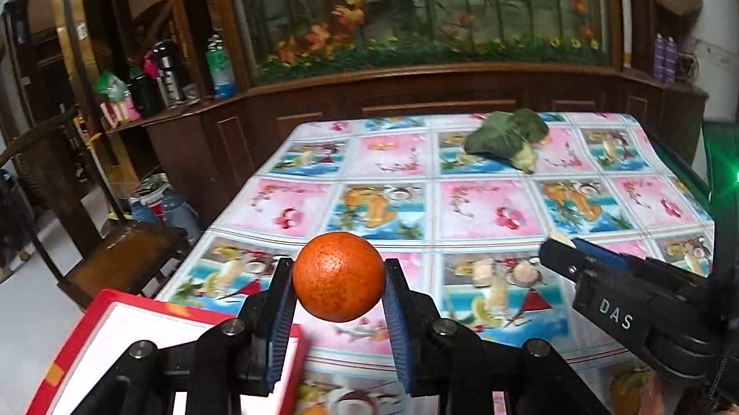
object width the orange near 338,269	3.2 centimetres
